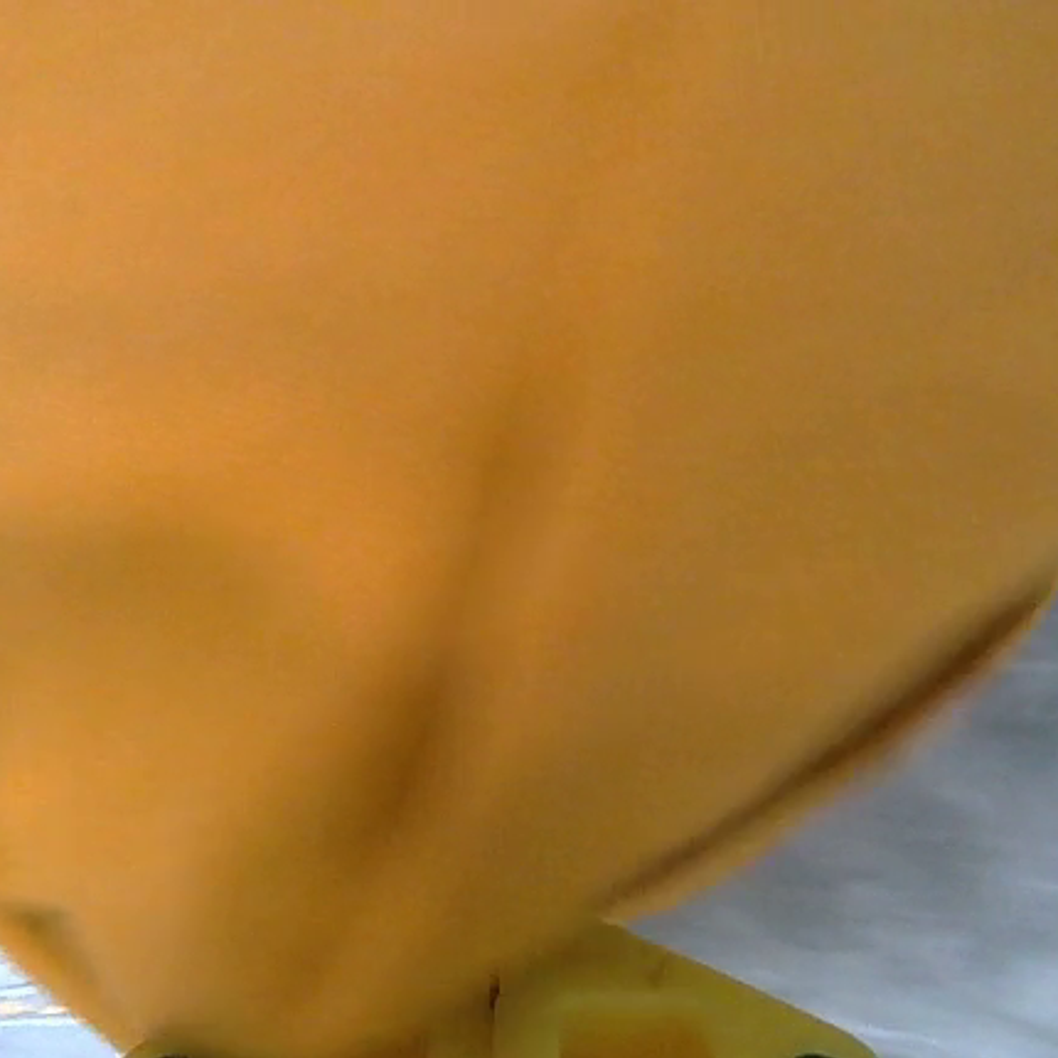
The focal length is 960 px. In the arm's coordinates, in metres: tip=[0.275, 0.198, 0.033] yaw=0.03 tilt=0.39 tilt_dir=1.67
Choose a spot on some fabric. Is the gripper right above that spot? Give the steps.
Fabric: at (340, 490)
Where the gripper would land: (497, 880)
Offset right in the image ≈ -0.016 m
Offset up in the image ≈ 0.046 m
Image right, in the arm's axes = (cos(yaw), sin(yaw)) = (cos(0.03), sin(0.03)) = (1.000, 0.030)
Image up, in the arm's axes = (-sin(yaw), cos(yaw)) = (-0.030, 1.000)
Move = offset right × image right + offset up × image up = -0.016 × (1.000, 0.030) + 0.046 × (-0.030, 1.000) = (-0.017, 0.046) m
Target = tip + move = (0.275, 0.198) + (-0.017, 0.046) = (0.258, 0.244) m
Length of the move = √((-0.017)² + 0.046²) = 0.049 m
Lined up (within 0.02 m)? 0.049 ≥ 0.02, so no
